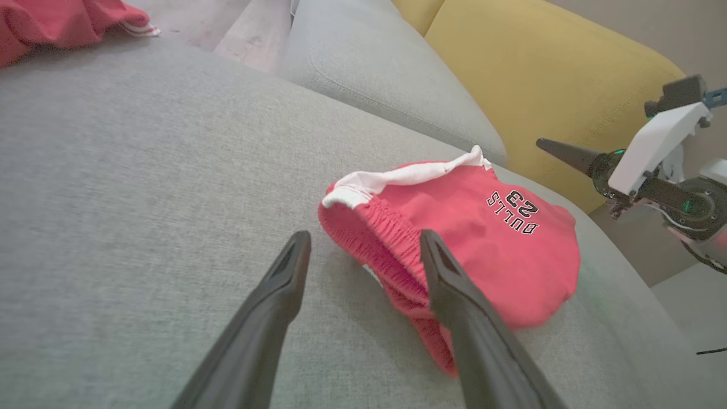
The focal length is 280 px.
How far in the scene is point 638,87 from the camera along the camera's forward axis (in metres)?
0.556

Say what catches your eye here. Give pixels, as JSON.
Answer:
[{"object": "shorts", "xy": [488, 249]}]

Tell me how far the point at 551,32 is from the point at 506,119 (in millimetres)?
258

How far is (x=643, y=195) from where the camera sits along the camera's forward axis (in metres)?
0.236

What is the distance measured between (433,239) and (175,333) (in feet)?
0.385

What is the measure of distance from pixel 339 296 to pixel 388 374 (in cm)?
4.9

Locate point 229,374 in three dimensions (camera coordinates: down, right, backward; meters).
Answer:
(0.032, -0.028, -0.056)

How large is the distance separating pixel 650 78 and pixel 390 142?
0.641 meters

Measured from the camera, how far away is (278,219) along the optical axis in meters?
0.177

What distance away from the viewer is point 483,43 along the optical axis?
3.233 feet

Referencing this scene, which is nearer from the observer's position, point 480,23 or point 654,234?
point 654,234

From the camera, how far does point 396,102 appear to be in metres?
0.554

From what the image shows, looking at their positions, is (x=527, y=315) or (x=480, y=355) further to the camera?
(x=527, y=315)

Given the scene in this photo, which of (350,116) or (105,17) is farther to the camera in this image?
(350,116)

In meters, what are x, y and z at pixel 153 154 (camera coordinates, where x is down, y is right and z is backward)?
(-0.039, -0.131, -0.167)

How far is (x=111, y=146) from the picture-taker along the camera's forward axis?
158mm

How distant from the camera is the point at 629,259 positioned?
735mm

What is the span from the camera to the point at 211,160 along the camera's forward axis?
18.4 centimetres
